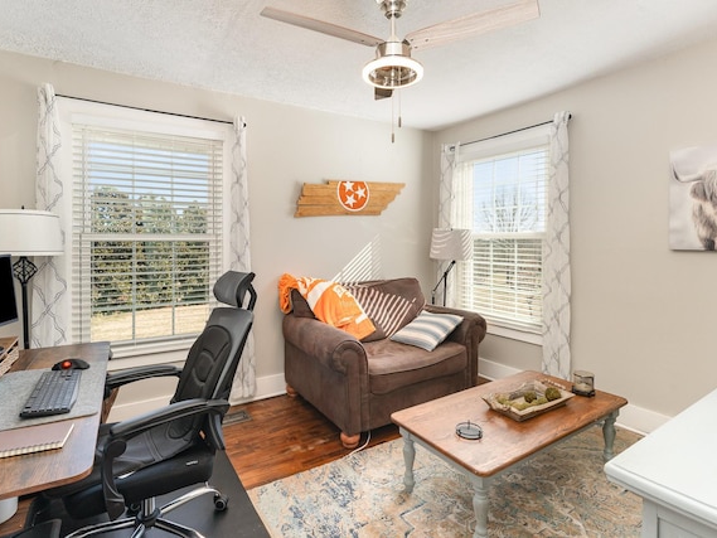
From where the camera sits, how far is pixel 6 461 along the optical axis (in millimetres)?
986

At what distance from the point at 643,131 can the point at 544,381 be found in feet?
6.00

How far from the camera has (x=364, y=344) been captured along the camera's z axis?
3.11 metres

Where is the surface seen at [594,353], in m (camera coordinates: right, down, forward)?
(1.79, 0.64, 2.96)

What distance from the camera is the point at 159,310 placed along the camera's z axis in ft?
9.51

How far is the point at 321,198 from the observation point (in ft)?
11.3

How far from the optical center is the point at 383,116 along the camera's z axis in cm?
367

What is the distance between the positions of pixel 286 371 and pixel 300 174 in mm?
1723

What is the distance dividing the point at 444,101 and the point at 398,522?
3036 mm

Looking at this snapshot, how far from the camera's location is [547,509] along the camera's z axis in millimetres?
1906

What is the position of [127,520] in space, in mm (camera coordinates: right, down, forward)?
(-968, 1057, 1608)

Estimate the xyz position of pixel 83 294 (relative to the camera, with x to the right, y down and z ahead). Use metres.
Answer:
(-1.90, 0.17, 2.64)

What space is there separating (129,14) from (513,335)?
3586 mm

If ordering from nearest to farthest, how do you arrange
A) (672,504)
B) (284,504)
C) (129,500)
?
(672,504) → (129,500) → (284,504)

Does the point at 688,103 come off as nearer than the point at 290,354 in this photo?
Yes

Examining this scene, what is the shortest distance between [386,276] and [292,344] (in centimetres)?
131

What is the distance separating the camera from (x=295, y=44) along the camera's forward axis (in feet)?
7.55

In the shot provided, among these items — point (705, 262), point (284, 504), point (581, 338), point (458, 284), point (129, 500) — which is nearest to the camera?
point (129, 500)

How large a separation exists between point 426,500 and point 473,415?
0.50 meters

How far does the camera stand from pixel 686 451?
2.90ft

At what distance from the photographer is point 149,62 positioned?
2.52m

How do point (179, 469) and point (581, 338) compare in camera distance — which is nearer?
point (179, 469)

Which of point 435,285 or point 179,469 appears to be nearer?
point 179,469
